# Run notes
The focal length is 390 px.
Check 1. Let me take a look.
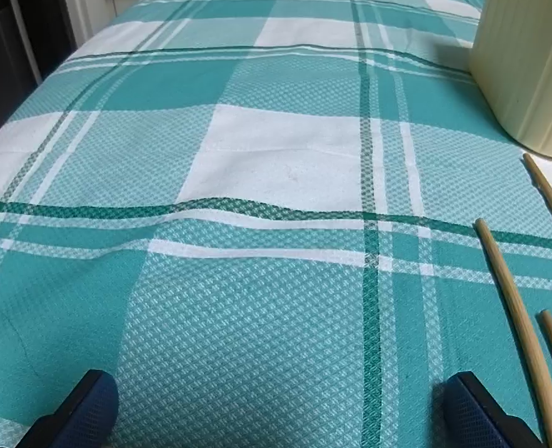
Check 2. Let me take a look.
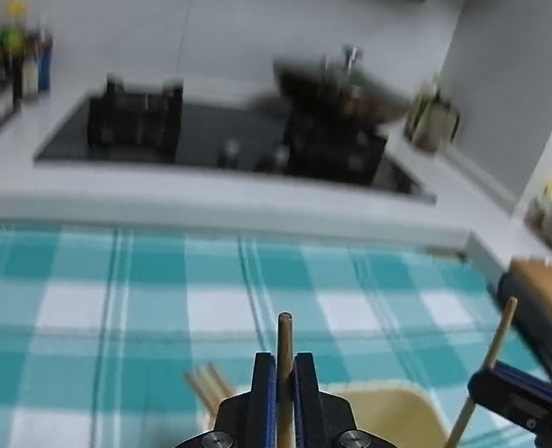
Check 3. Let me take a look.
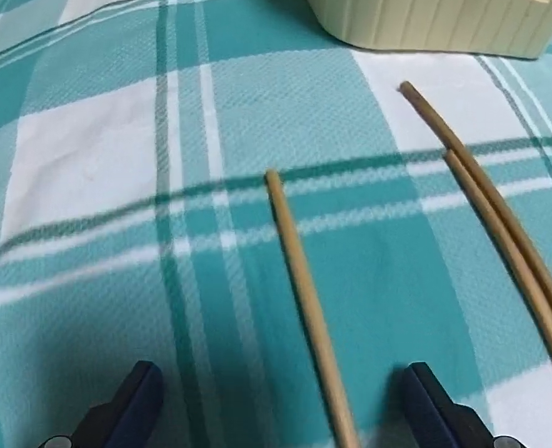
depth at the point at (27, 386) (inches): 4.3
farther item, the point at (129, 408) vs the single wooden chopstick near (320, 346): single wooden chopstick near (320, 346)
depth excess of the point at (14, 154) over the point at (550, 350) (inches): 1.7
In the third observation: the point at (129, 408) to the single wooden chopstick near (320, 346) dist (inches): 2.4
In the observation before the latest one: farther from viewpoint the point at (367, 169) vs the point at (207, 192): point at (367, 169)
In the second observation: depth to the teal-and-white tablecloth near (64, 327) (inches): 14.0
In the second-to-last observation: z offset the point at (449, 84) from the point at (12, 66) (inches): 14.7
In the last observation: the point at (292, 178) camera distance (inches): 5.8
